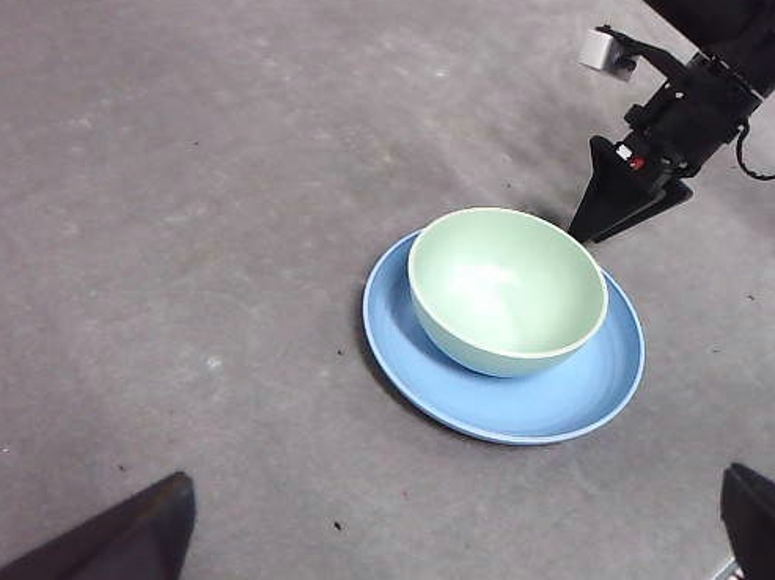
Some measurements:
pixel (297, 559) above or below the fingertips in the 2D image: below
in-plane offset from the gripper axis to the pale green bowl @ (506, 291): 3.3 cm to the right and 9.7 cm down
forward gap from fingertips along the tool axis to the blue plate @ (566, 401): 32.2 cm
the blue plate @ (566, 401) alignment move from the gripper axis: 6.9 cm to the right and 15.0 cm down
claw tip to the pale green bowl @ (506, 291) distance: 40.9 cm
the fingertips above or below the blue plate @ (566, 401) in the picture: below
